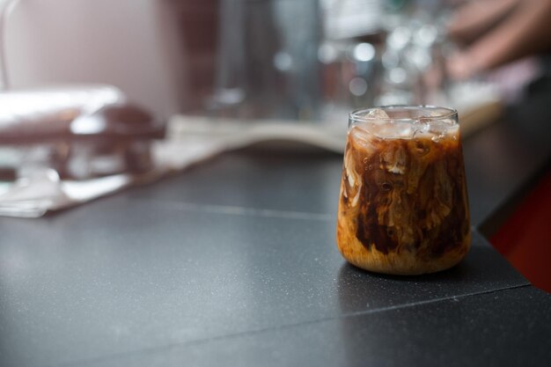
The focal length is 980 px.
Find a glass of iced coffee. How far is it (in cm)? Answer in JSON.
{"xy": [403, 190], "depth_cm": 56.4}
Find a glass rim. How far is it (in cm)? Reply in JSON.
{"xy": [428, 107], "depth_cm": 60.8}
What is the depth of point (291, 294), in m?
0.558
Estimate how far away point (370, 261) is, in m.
0.575
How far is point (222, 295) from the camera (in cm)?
55.9
